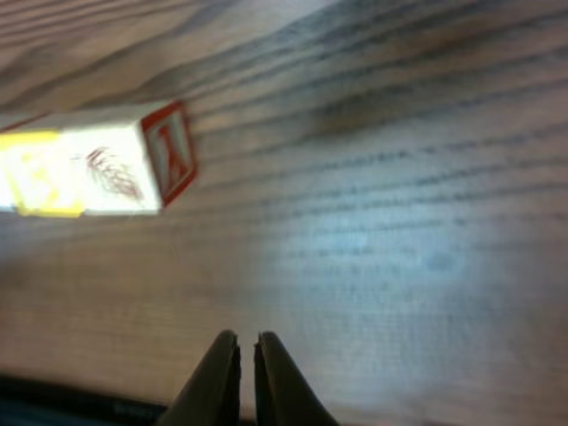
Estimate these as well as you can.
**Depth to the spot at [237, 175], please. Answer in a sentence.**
The range from the camera to the spot at [237, 175] is 143 millimeters.

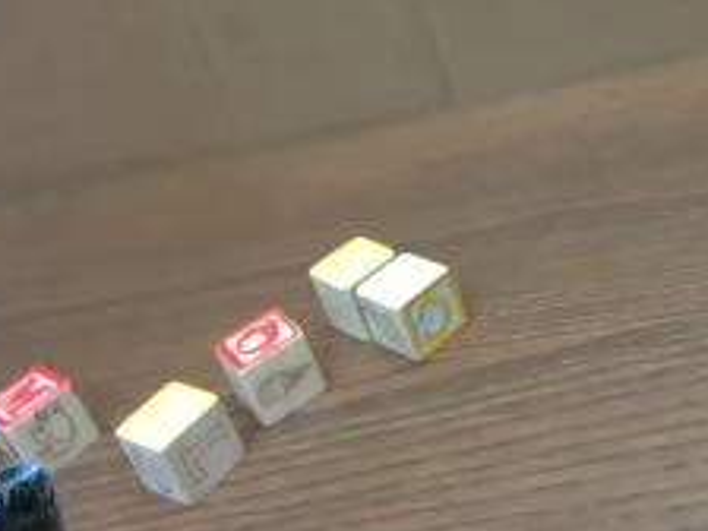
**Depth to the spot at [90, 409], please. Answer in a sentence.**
The range from the camera to the spot at [90, 409] is 505 millimeters.

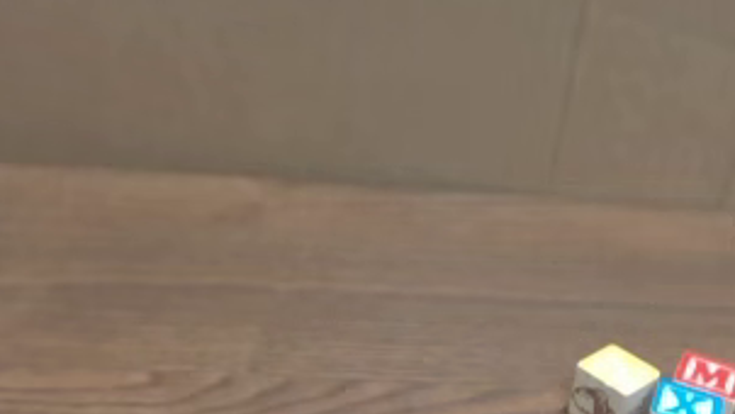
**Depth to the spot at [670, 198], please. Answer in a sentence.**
The range from the camera to the spot at [670, 198] is 637 millimeters.

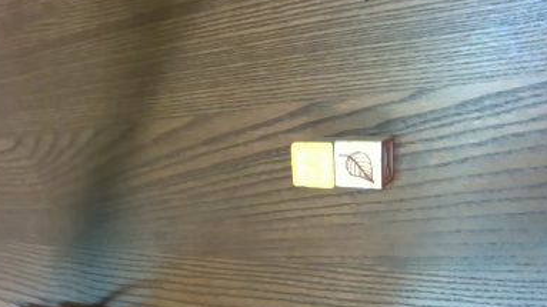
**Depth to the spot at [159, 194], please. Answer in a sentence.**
The range from the camera to the spot at [159, 194] is 417 millimeters.

